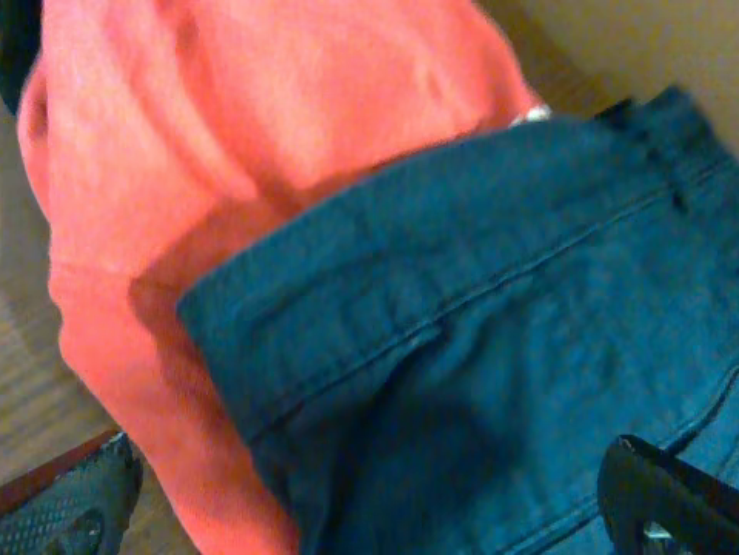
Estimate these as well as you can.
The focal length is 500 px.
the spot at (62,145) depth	130 mm
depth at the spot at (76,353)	123 mm
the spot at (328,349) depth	116 mm
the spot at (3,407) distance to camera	127 mm
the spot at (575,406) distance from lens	120 mm
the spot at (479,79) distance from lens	177 mm
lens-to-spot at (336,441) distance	113 mm
